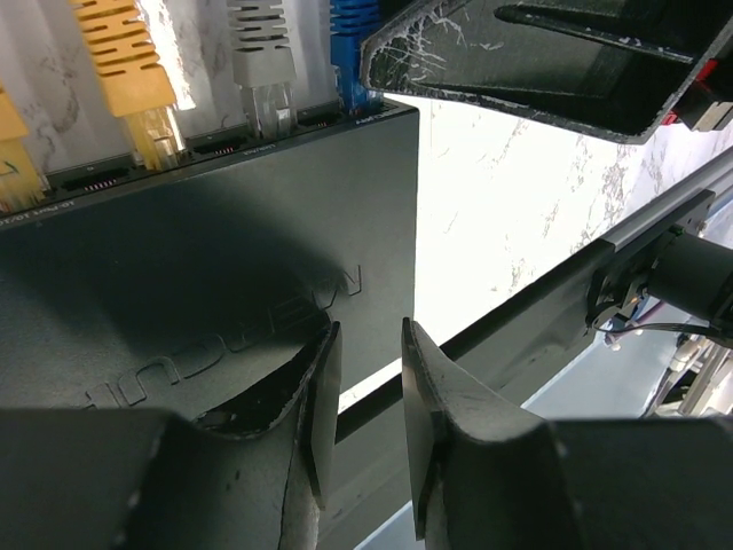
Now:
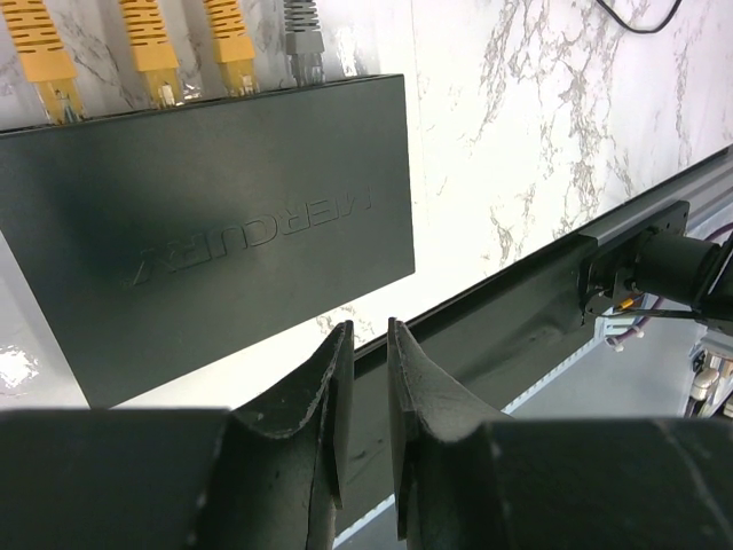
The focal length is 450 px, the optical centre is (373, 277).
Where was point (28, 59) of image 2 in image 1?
out of view
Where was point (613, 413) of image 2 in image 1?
[597, 400]
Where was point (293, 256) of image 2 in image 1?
[250, 373]
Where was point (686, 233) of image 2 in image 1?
[703, 222]
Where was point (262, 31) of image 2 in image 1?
[192, 39]
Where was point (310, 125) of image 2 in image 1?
[273, 203]
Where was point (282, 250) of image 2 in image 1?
[233, 371]
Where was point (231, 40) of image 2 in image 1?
[129, 80]
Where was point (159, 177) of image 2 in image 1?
[13, 329]
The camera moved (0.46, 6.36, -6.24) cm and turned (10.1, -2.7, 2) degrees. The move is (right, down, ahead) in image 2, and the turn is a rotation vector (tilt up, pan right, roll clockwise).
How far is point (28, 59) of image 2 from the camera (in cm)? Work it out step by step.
Same point in image 1: out of view, so can't triangulate
Depth by eye: about 13.0 cm
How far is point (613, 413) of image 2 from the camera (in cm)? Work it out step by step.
Same point in image 1: (597, 400)
Lens distortion: small
With the camera's turn undone = (597, 400) rotated by (-10.1, 2.7, -2) degrees = (647, 486)
Disparity in y = 486 - 413 = 73 px
Pixels from centre = 486 - 277 = 209 px
Depth = (focal length * move down - pixels from centre * move ahead) / disparity = (450 * 6.36 - 209 * (-6.24)) / 73 = (2862 - (-1304.16)) / 73 = 4166.16 / 73 = 57.1 cm
